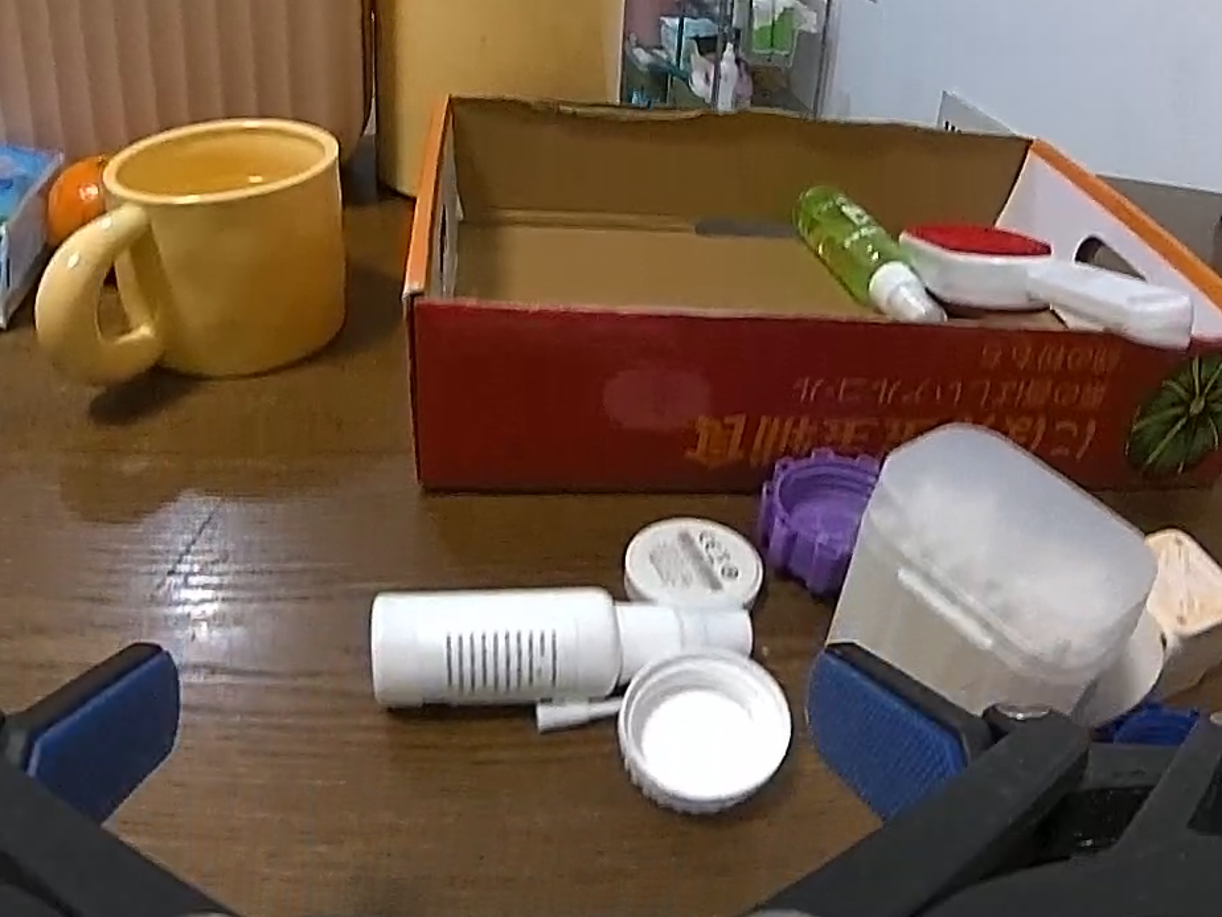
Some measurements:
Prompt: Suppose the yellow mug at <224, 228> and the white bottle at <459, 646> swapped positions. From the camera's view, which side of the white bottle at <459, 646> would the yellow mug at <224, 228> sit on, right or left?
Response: Right

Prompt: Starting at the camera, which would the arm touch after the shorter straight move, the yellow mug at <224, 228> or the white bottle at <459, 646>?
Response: The white bottle

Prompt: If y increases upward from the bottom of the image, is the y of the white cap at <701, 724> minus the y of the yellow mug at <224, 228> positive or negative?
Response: Negative

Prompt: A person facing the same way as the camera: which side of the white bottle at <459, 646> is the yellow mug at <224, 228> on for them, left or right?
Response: Left

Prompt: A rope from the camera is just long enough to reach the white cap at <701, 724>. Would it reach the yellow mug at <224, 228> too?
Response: No

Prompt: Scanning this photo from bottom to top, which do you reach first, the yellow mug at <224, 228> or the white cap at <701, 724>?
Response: The white cap

